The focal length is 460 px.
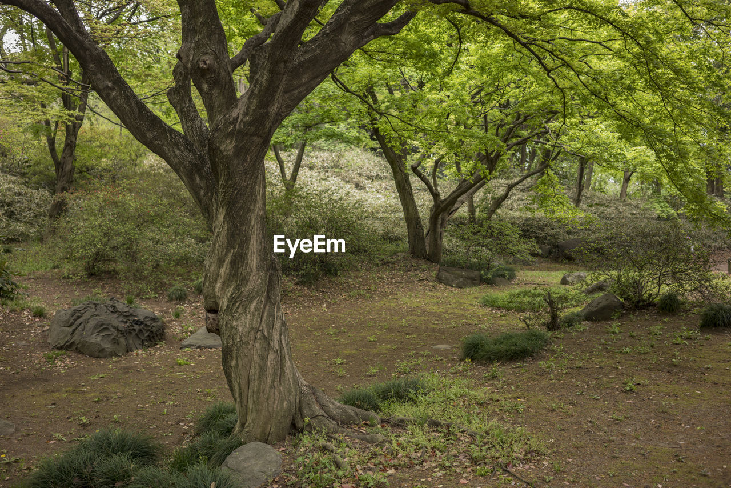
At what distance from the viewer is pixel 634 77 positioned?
7297 mm

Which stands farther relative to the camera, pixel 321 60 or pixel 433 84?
pixel 433 84

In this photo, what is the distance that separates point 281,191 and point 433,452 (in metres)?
9.99

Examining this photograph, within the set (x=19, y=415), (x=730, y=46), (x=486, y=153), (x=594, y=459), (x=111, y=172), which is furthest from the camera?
(x=111, y=172)

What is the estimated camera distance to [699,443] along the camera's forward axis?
390 cm

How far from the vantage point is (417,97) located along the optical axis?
37.9ft

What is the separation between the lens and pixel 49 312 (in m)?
8.57

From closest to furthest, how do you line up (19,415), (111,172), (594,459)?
(594,459) → (19,415) → (111,172)

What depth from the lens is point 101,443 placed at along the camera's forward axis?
3945 millimetres

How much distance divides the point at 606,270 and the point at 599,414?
162 inches

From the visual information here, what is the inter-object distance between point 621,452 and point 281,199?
9722 mm

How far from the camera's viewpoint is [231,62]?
4887mm

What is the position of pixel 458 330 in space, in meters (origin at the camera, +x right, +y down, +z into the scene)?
(1.79, 1.65, 8.82)

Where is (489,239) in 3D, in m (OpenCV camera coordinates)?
(3.75, -0.13, 13.87)

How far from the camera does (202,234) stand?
41.0 ft

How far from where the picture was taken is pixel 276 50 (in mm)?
3521

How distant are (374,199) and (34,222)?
14.4 m

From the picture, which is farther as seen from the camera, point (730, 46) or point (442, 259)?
point (442, 259)

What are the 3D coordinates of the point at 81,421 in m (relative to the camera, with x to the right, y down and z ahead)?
(-3.15, 1.97, 5.11)

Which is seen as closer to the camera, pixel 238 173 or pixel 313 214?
pixel 238 173

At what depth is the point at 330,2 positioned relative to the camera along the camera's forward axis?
35.6 feet

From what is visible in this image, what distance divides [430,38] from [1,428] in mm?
9140

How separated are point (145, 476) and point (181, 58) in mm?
3667
